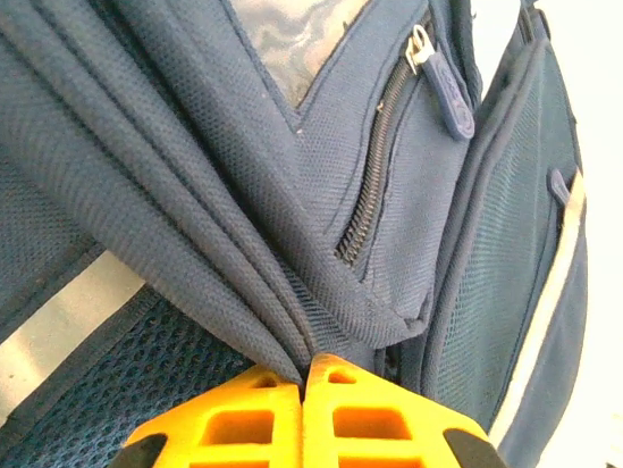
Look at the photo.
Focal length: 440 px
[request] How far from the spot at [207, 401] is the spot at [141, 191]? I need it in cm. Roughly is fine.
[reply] 4cm
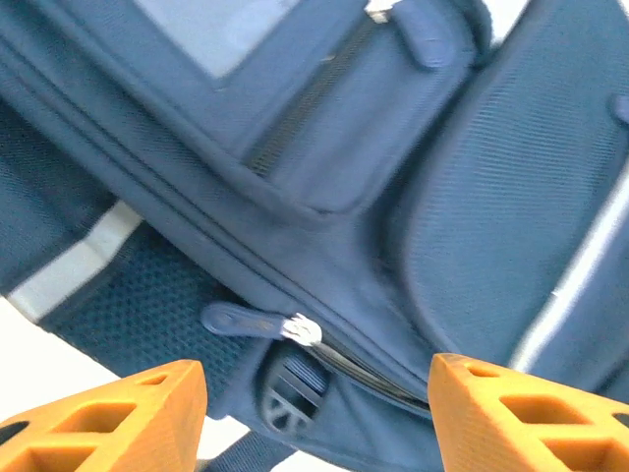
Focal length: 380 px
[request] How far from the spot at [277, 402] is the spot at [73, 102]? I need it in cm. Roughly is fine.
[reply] 13cm
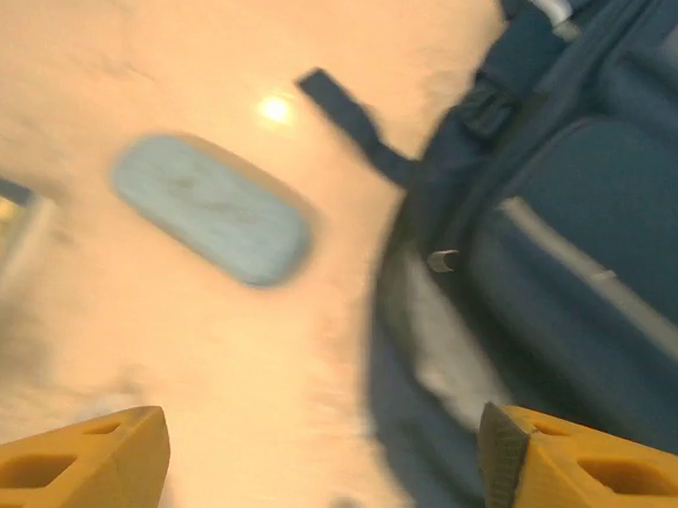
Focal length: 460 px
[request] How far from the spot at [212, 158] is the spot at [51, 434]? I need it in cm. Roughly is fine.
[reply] 27cm
